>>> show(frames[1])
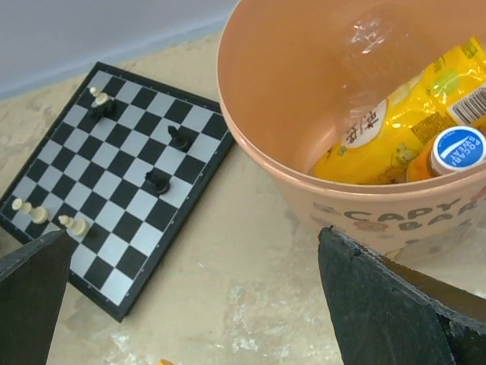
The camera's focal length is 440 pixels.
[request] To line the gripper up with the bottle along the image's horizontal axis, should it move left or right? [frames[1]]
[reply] right
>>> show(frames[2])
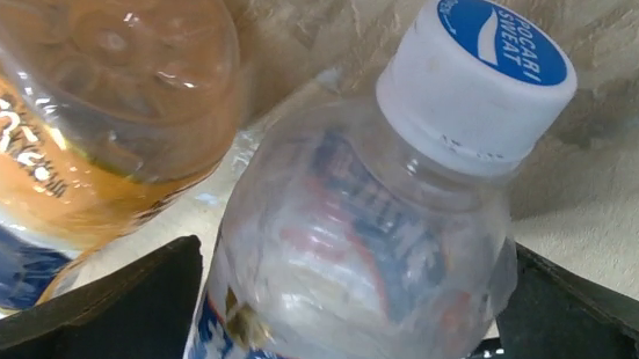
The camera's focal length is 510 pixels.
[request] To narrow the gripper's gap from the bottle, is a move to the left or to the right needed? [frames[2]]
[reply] left
